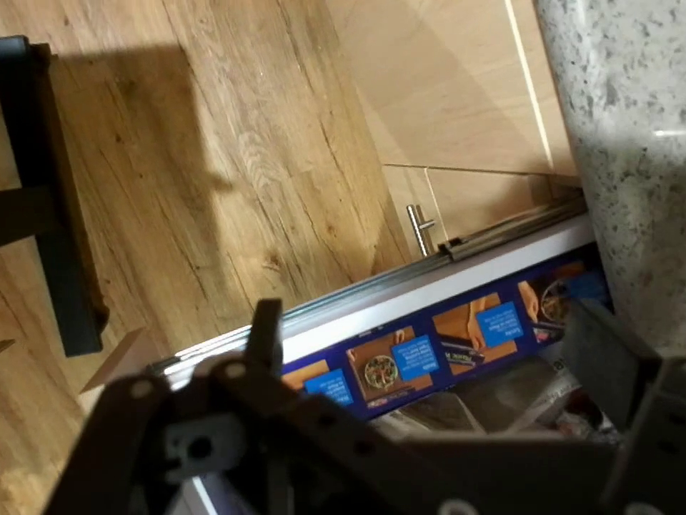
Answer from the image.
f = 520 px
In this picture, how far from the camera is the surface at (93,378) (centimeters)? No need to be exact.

34 centimeters.

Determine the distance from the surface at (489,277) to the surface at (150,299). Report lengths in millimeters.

Just about 921 millimeters.

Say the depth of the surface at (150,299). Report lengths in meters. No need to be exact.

Roughly 1.13 meters.

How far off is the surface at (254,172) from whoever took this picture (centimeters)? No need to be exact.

The surface at (254,172) sits about 112 centimeters away.

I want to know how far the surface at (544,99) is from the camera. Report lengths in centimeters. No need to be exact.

It's 38 centimeters away.

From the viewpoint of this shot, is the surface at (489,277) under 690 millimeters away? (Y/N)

Y

